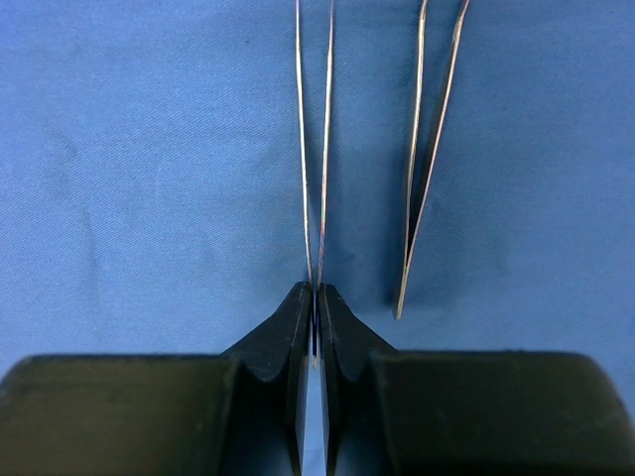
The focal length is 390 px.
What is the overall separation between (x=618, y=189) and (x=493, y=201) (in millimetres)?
43

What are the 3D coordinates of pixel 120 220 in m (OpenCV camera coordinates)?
(-0.071, -0.006, 0.142)

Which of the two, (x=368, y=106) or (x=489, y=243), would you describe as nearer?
(x=368, y=106)

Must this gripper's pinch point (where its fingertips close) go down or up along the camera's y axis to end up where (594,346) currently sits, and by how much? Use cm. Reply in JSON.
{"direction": "down", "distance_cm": 2.8}

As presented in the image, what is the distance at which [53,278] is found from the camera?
0.15 meters

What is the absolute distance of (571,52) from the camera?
115mm

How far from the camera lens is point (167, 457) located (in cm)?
2.9

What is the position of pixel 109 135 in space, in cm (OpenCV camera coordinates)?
(-6.8, -3.3, 12.8)

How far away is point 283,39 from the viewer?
0.12m

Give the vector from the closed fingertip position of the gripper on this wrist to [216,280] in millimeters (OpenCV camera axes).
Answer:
(-36, -2, 3)

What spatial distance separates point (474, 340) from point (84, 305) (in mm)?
163

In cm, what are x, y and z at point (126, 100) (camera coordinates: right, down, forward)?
(-6.0, -4.3, 12.3)

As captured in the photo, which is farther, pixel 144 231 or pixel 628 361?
pixel 628 361

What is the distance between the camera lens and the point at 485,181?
0.13 m

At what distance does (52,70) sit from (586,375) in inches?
5.89

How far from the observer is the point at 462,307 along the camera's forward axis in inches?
6.15

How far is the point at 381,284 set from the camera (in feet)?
0.50

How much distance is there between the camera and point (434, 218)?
139mm

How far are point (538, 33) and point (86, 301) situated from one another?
18.6cm

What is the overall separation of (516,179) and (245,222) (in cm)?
9.5

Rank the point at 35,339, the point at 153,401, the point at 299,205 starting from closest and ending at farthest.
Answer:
the point at 153,401 → the point at 299,205 → the point at 35,339

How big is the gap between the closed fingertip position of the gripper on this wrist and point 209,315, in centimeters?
4.4

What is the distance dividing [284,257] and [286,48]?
0.07 meters

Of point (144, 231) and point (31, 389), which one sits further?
point (144, 231)

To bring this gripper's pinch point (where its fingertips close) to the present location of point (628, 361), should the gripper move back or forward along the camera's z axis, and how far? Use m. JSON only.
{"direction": "forward", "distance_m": 0.019}

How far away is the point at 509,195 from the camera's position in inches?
5.31

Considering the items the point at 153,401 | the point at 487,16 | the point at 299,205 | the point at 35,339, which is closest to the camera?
the point at 153,401
